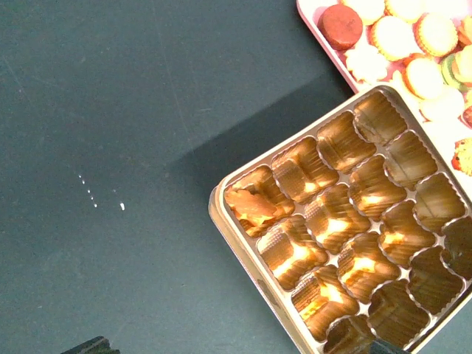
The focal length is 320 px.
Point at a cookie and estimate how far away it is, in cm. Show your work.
Location: (435, 32)
Edges: (416, 27), (456, 43)
Size in the image = sqrt((456 - 416)**2 + (43 - 27)**2) = 43 px
Real size ~ 4.6 cm
Depth = focal length * real size / size in the image = 320 * 4.6 / 43 = 34.2 cm
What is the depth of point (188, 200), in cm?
26.9
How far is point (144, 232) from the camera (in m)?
0.257
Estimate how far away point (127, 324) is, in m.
0.244
